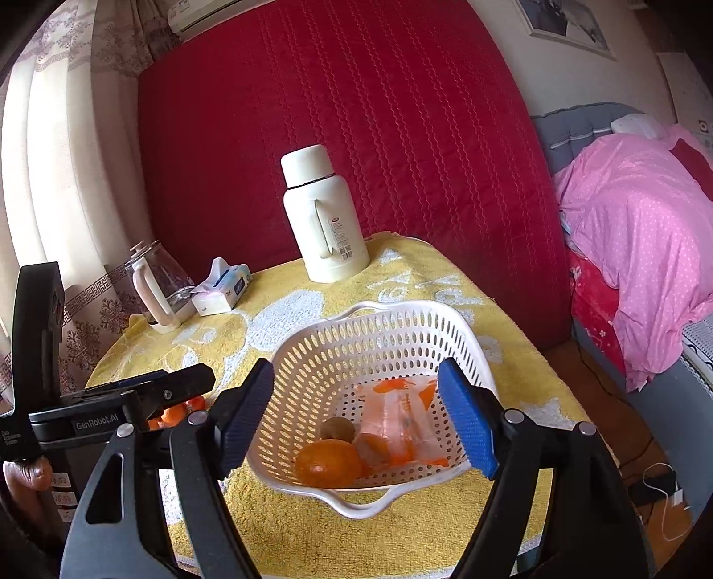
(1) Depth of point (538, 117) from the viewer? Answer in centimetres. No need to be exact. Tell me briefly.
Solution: Along the camera's viewing axis, point (538, 117) is 93 centimetres out.
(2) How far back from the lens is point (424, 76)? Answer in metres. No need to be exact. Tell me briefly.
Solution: From the lens, point (424, 76) is about 0.80 metres away.
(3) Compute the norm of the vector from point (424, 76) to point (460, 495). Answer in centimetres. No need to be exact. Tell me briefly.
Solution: The estimated distance from point (460, 495) to point (424, 76) is 121 centimetres.
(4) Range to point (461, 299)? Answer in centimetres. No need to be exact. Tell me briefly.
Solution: The range from the camera to point (461, 299) is 35 centimetres.
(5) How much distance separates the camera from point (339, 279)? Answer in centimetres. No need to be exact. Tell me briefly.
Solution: Looking through the camera, point (339, 279) is about 50 centimetres away.
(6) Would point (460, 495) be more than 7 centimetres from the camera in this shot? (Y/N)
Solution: Y
